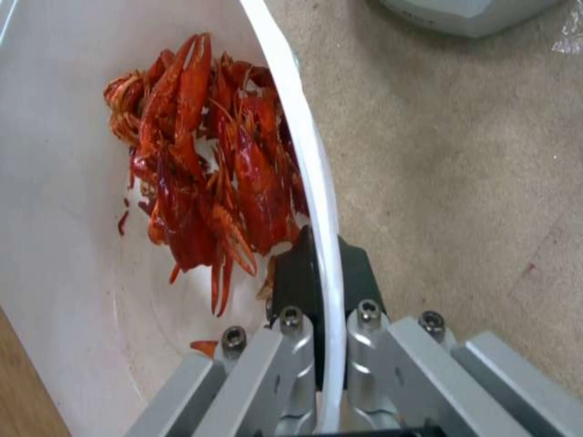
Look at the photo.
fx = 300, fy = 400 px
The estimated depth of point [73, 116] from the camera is 19.0 centimetres.
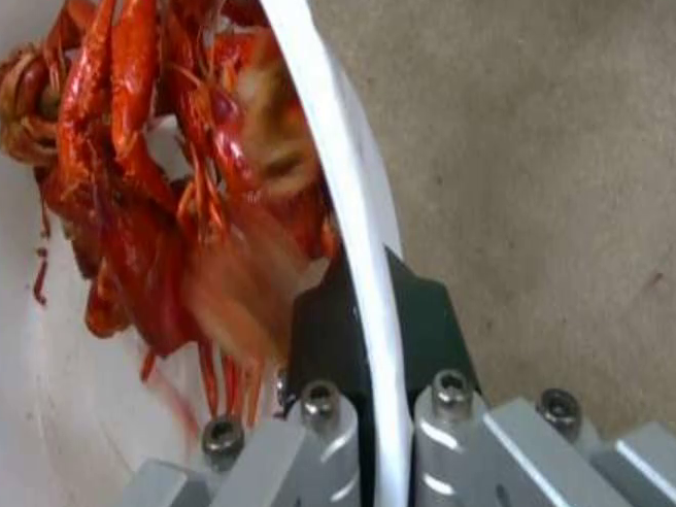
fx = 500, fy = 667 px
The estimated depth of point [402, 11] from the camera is 78.9 centimetres.
